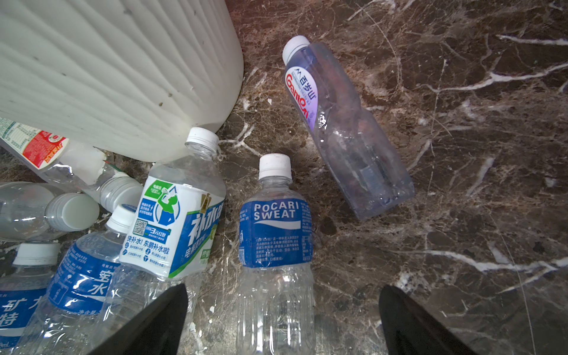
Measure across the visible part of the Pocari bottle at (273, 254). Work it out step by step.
Physical span ≈ 5.9 cm
Edges: (238, 254), (312, 254)
Span in the image = 312 − 238 = 74 px
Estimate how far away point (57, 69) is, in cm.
11.6
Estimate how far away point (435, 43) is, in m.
0.22
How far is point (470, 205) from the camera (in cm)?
18.2
